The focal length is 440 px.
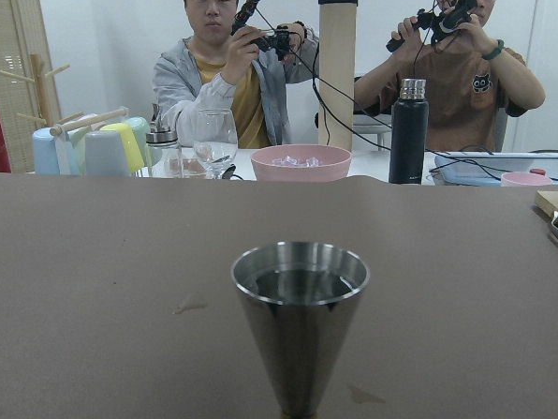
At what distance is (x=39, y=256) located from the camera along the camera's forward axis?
0.429 m

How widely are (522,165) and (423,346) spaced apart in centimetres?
84.5

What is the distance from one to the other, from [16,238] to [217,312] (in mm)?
279

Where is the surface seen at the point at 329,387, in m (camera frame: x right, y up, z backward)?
(0.030, -0.105, -0.256)

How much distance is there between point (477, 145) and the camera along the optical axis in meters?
1.497

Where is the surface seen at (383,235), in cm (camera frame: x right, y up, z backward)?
(11.0, -2.8, -45.9)

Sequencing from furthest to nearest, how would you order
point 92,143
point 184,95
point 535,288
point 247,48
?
point 184,95, point 247,48, point 92,143, point 535,288

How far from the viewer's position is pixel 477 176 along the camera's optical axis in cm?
92.0

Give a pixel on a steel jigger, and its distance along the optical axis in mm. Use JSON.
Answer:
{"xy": [300, 331], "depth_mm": 134}

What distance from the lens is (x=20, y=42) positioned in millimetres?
1740

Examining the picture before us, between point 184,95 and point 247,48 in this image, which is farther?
point 184,95

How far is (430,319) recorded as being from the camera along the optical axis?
0.317 meters

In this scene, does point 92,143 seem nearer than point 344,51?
Yes

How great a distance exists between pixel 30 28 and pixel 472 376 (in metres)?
2.163

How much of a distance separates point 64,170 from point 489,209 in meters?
0.660

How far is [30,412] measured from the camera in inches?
9.48

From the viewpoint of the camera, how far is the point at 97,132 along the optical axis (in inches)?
29.30

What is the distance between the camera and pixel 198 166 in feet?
2.483
